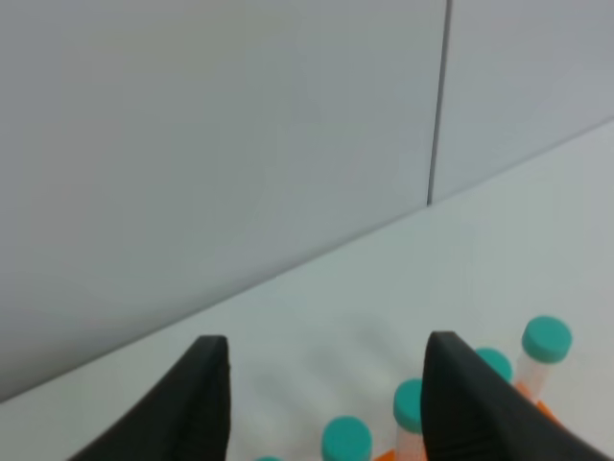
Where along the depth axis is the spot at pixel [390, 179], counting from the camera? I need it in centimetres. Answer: Around 46.3 centimetres
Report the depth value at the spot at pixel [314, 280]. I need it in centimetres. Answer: Around 44.3 centimetres
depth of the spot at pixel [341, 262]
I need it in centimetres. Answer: Around 45.6 centimetres
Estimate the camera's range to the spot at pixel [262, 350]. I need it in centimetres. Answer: Around 40.1 centimetres
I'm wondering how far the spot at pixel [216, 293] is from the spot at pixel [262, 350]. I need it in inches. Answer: Around 2.4 inches
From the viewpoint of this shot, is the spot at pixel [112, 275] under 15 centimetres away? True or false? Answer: False
